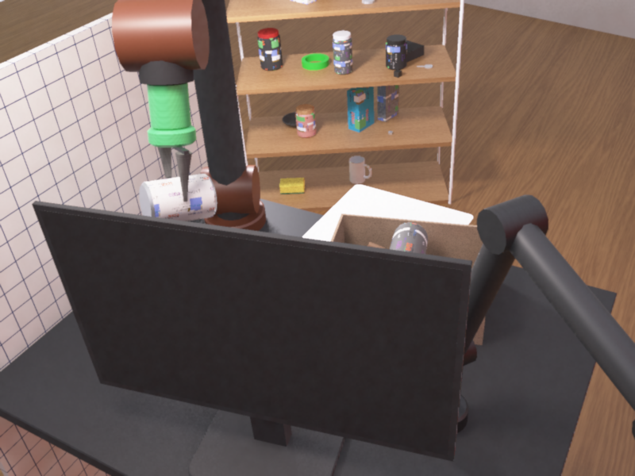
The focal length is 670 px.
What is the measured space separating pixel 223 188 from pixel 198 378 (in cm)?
56.6

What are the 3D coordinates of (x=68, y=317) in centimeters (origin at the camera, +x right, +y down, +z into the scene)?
(-49.7, 15.9, 134.7)

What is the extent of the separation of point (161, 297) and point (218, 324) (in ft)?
0.284

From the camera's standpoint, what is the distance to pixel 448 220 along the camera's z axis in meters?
1.528

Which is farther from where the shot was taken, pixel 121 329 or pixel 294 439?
pixel 294 439

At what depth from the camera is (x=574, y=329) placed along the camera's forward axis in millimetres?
681

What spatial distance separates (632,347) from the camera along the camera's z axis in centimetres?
64.8

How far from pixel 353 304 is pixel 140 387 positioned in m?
0.437

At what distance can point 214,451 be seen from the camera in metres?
1.057

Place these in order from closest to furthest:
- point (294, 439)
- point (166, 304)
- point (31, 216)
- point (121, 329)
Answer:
1. point (166, 304)
2. point (121, 329)
3. point (294, 439)
4. point (31, 216)

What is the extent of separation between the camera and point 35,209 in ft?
2.917

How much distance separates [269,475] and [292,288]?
1.157 ft

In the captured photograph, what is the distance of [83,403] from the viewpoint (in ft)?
3.827

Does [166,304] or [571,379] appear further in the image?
[571,379]

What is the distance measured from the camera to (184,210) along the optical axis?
42.68 inches

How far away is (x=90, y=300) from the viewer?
3.179ft

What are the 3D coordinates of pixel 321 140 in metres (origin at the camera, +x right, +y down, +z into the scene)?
(0.017, -0.380, 2.615)

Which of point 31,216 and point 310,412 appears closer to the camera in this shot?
point 310,412

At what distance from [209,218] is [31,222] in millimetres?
409

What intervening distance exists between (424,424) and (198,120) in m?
0.962

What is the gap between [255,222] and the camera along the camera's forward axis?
1.518 m

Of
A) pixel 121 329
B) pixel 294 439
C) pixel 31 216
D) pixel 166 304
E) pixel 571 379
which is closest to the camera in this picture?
pixel 166 304

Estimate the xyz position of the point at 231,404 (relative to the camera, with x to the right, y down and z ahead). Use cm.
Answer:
(-13.0, 25.2, 101.7)
